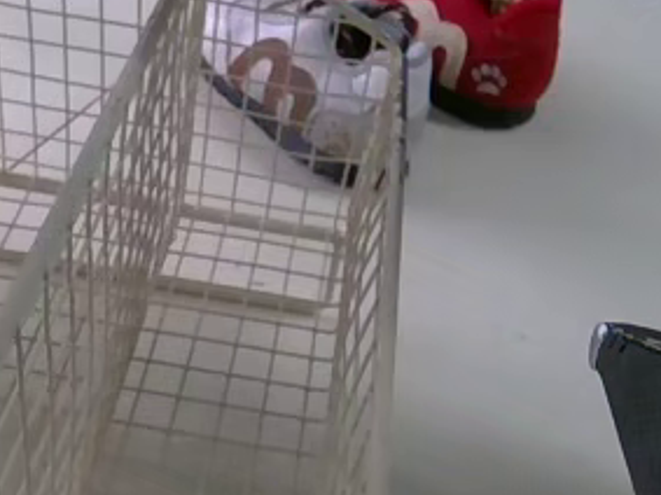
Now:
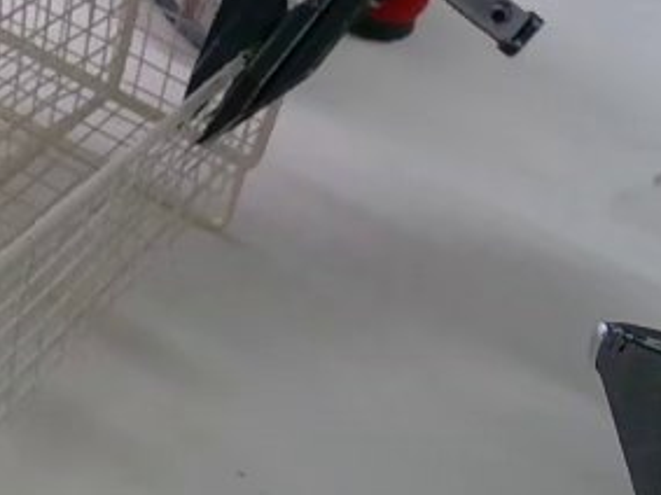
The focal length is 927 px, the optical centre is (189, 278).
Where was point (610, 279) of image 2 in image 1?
out of view
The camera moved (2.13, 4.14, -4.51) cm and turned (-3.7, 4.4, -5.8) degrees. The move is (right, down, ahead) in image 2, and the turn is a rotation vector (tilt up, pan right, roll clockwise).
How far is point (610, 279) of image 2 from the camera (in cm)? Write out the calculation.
Match in image 1: out of view, so can't triangulate
Estimated depth ≈ 40.3 cm
